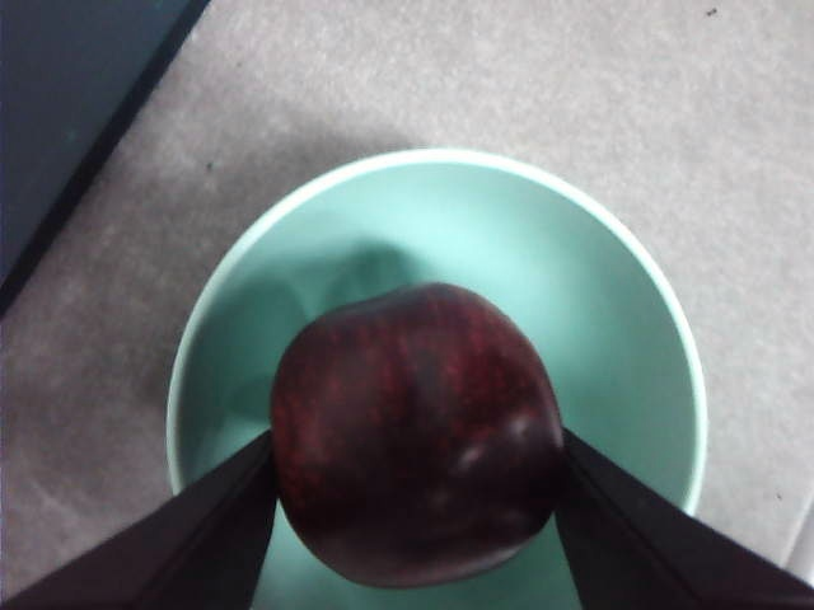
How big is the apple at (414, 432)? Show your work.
Real size ≈ 5.5 cm
Opposite edges: (387, 294), (444, 581)
Apparent size = √((444 − 387)² + (581 − 294)²) = 293 px
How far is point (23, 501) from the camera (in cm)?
17.2
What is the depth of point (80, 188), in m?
0.18
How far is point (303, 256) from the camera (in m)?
0.15
